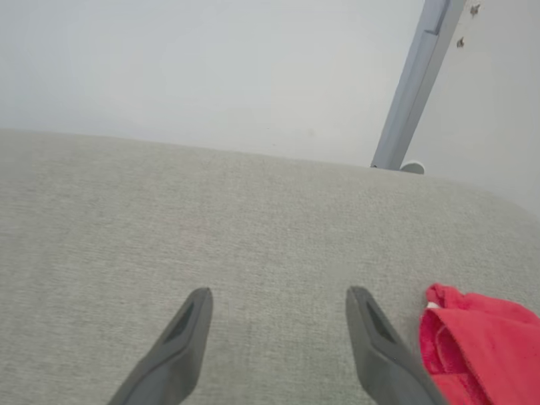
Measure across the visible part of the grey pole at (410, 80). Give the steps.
True size ≈ 4.7 cm
Edge pixels: (400, 77), (431, 87)
Size in pixels = √((431 - 400)² + (87 - 77)²) = 33 px
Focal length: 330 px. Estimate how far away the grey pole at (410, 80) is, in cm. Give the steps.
Distance = focal length · true size / size in pixels = 330 · 4.7 / 33 = 47.0 cm
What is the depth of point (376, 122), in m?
0.506
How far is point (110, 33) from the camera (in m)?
0.420
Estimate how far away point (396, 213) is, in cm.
30.1
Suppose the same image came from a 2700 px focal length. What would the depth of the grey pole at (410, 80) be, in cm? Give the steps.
Distance = focal length · true size / size in pixels = 2700 · 4.7 / 33 = 384.5 cm
